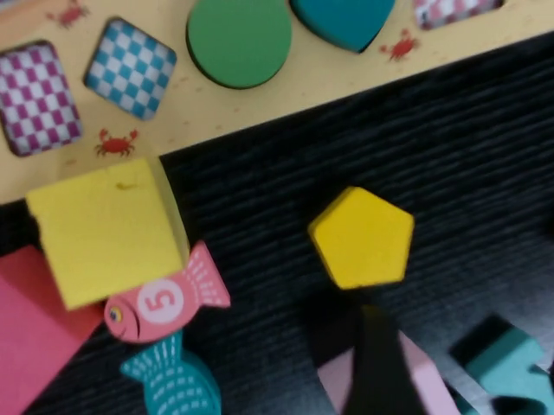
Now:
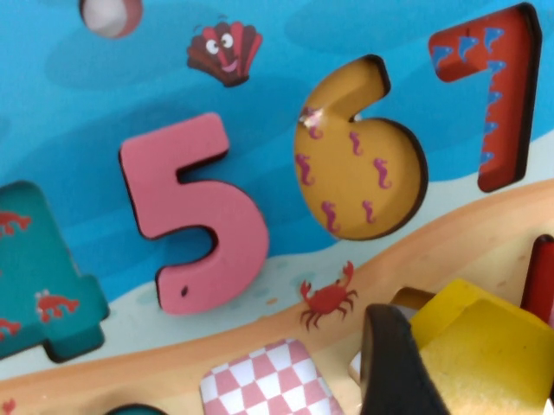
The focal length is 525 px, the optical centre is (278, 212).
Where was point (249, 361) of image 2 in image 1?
out of view
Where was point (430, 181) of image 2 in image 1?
out of view
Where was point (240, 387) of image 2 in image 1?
out of view
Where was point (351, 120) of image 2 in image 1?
out of view
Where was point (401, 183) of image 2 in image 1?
out of view
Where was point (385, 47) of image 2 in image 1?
out of view
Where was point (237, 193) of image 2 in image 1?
out of view
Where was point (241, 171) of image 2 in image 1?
out of view
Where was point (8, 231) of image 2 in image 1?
out of view
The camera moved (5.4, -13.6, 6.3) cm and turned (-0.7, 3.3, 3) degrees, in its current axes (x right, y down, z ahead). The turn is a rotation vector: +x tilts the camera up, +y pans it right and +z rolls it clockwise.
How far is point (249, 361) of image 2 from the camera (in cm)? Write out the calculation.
Same point in image 1: out of view, so can't triangulate
Estimated depth: about 12.1 cm
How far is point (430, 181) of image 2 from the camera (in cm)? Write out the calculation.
Same point in image 1: out of view, so can't triangulate
Estimated depth: about 12.4 cm
